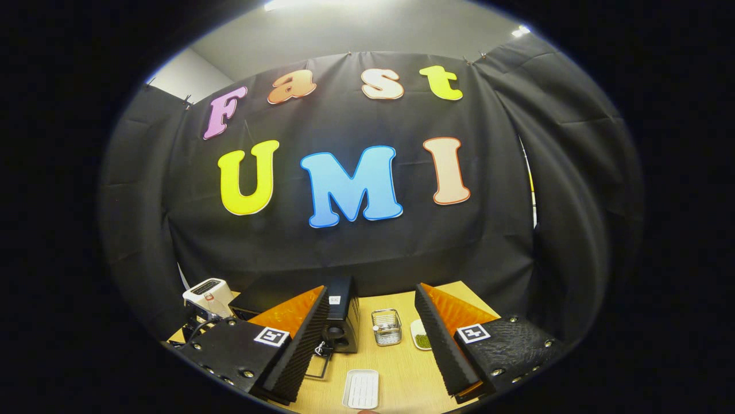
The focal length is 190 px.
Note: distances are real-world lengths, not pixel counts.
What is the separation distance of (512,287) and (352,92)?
1.245 meters

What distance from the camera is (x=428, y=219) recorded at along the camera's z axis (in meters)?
0.666

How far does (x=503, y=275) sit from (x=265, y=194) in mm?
1099

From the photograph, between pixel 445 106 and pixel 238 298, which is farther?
pixel 445 106

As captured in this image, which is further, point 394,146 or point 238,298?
point 394,146

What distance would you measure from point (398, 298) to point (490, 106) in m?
1.089

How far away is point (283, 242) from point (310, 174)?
1.019 ft

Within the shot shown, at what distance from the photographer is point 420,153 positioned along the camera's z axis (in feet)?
2.138

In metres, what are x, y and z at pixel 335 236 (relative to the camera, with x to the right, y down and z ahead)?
(-0.122, 0.105, 0.656)

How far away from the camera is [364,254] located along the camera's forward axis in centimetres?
66.3

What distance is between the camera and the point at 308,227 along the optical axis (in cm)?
64.8

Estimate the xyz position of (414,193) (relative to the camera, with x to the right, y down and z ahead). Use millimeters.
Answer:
(169, -74, 661)

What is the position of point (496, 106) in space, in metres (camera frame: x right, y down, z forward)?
(0.649, -0.600, 0.606)

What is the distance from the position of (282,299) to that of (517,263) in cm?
95.5

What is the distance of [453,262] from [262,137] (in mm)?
983

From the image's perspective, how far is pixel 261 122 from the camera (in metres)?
0.606

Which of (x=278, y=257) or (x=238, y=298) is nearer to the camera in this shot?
(x=238, y=298)

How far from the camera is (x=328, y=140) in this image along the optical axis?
630mm

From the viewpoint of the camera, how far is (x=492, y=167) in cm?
64.3

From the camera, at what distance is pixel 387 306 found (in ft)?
1.916

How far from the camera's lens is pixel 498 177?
0.643 metres
